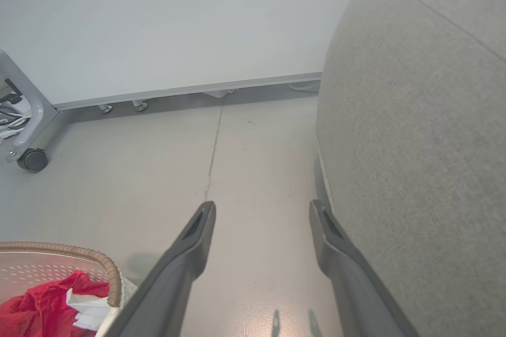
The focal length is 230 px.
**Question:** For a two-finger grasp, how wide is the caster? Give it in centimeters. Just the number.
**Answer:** 6.0

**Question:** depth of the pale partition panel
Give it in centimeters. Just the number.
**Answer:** 49.8

